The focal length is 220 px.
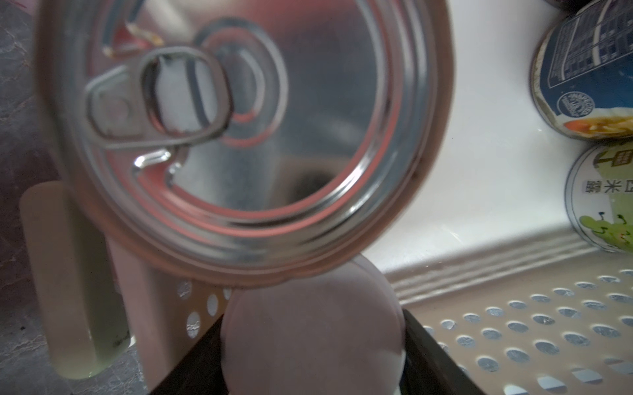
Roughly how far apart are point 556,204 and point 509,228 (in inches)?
1.46

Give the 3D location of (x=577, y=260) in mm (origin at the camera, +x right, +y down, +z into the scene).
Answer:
(184, 42, 154)

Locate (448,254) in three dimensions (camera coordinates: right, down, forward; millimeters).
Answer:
(97, 39, 159)

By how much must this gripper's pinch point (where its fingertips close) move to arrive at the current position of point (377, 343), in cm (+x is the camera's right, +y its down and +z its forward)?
(1.9, -0.8, -2.7)

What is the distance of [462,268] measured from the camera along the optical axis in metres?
0.158

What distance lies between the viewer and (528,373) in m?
0.100

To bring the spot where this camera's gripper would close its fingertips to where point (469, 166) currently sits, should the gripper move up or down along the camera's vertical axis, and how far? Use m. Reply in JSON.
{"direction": "up", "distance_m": 0.070}

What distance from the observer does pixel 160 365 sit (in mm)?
76

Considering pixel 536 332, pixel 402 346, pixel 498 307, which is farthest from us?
pixel 498 307

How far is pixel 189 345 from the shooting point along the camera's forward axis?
0.085m

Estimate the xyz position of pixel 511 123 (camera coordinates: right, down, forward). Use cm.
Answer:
(13.9, -4.8, 15.6)

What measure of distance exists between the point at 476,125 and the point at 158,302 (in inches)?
7.99

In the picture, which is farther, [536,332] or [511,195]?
[511,195]

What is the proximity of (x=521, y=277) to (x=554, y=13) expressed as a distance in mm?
173

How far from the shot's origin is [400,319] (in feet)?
0.231

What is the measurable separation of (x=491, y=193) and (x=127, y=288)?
209 millimetres

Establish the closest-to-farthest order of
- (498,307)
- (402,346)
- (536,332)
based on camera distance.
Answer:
(402,346), (536,332), (498,307)

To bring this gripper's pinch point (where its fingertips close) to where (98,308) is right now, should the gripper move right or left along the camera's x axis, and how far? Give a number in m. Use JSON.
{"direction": "left", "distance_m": 0.121}

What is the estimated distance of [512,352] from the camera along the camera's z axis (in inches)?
4.36

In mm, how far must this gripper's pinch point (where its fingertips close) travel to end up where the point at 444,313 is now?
100

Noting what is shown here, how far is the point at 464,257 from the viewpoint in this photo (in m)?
0.159

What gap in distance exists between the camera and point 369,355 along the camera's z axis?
0.067 m

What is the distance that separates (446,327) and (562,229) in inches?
4.41

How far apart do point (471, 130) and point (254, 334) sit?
0.581 ft

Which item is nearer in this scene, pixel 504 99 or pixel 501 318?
pixel 501 318

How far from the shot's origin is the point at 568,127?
0.482 ft
